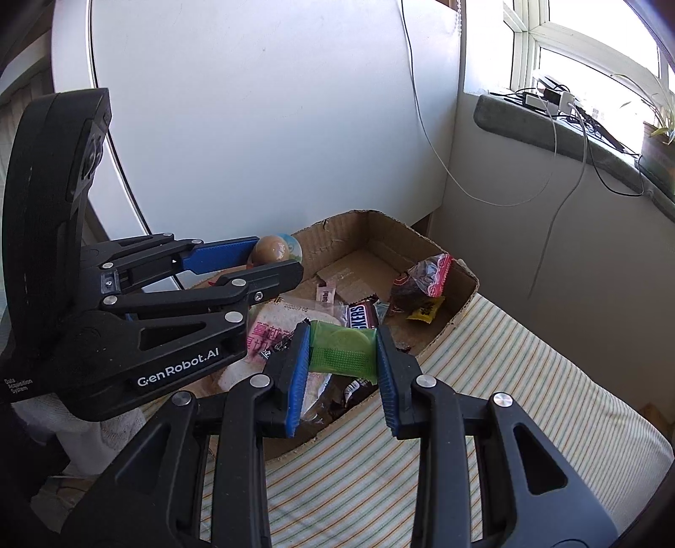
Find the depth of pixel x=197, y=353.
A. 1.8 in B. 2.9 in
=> B. 2.9 in
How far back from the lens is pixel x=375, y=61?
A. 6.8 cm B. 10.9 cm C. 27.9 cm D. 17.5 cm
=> C. 27.9 cm
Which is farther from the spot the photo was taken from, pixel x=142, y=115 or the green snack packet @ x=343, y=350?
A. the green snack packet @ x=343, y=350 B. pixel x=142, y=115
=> B. pixel x=142, y=115
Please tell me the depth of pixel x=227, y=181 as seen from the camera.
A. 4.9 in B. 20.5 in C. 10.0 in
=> C. 10.0 in
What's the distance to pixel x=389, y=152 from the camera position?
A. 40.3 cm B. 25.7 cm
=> A. 40.3 cm
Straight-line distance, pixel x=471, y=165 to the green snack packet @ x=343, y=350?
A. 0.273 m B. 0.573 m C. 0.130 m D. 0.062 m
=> B. 0.573 m
